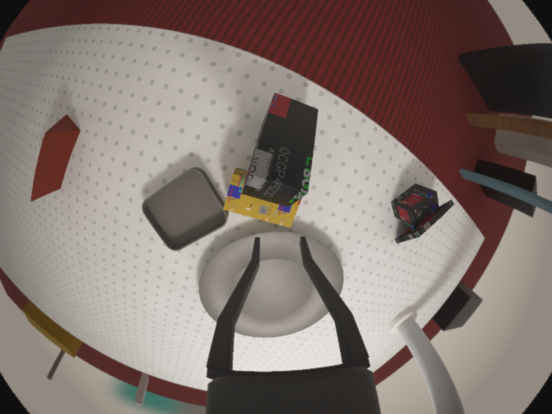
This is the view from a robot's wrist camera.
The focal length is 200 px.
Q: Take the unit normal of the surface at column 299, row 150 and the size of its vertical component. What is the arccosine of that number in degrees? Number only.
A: 35
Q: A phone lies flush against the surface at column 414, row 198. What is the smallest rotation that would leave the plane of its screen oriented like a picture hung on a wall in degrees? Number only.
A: 0
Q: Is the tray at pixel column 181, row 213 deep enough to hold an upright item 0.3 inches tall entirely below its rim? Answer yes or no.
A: Yes
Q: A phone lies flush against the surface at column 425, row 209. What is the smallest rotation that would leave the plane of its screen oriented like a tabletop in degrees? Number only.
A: 1
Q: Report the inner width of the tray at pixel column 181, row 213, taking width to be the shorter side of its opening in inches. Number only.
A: 3.1
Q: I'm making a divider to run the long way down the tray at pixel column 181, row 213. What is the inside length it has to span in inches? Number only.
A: 3.8
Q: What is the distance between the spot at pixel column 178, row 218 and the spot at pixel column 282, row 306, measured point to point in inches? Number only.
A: 8.8
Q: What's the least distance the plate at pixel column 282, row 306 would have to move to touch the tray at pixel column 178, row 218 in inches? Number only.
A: 1.0
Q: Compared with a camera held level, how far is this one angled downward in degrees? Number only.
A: 69
